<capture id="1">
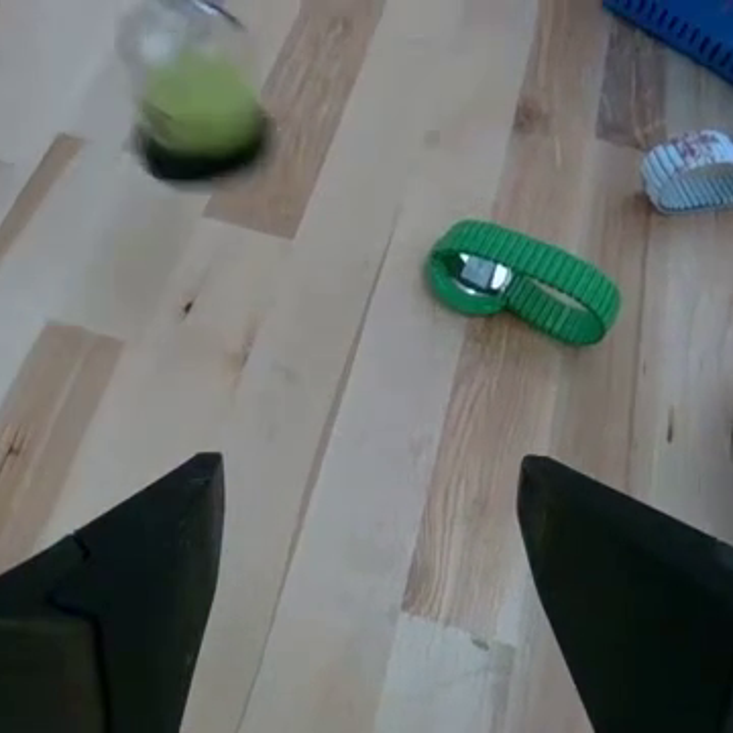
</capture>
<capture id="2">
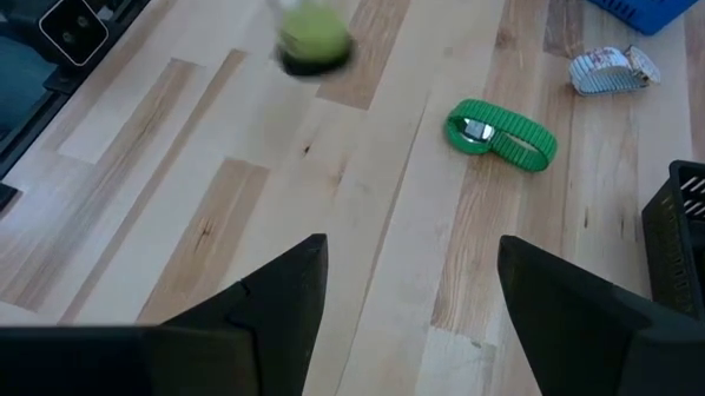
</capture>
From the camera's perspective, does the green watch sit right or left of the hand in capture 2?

right

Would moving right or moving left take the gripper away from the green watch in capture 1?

left

